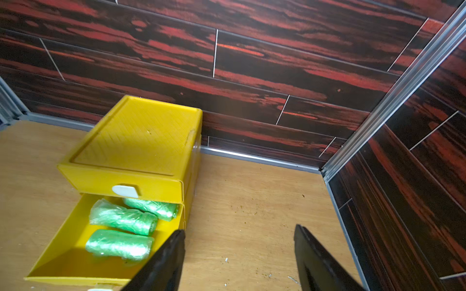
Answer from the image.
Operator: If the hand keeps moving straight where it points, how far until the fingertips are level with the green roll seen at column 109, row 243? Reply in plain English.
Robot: Measured along the approach axis, the fingertips are short of the green roll seen at column 109, row 243 by 11.8 cm.
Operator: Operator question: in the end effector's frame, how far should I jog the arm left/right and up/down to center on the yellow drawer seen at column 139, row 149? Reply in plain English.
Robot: Aligning the claw with the yellow drawer seen at column 139, row 149 in the gripper's frame takes 17.8 cm to the left and 5.2 cm down.
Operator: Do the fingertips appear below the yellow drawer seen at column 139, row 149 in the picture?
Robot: Yes.
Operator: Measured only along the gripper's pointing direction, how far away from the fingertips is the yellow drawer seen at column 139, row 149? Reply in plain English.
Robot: The gripper's remaining advance to be level with the yellow drawer seen at column 139, row 149 is 19.8 cm.
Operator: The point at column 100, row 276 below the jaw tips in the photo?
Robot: Yes.
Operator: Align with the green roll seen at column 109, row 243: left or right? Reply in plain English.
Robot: Measured against the claw, the green roll seen at column 109, row 243 lies left.
